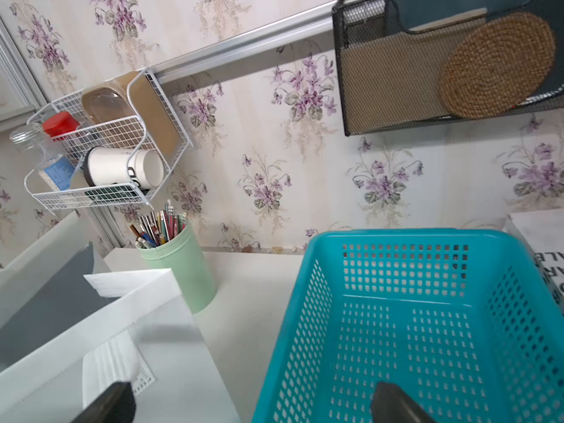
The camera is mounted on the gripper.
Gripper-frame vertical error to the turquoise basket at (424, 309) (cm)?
Down by 19.7 centimeters
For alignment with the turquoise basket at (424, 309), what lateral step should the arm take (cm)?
Right by 26.2 centimeters
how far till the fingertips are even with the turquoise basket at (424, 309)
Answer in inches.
10.9 inches
